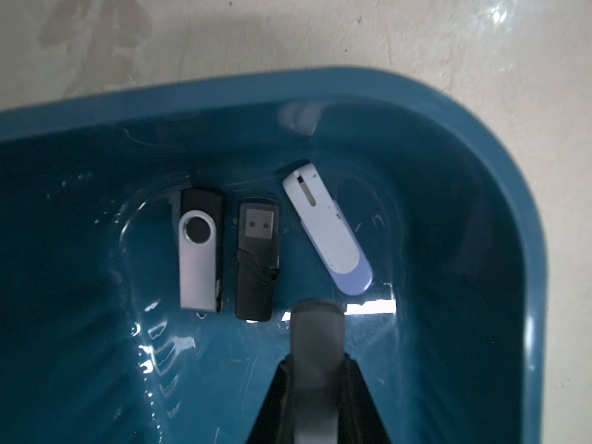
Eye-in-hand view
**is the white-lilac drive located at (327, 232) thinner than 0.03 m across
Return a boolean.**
true

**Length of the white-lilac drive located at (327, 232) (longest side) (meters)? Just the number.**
0.058

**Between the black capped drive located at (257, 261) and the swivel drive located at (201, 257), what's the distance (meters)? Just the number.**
0.024

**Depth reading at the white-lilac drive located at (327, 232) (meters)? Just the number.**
0.111

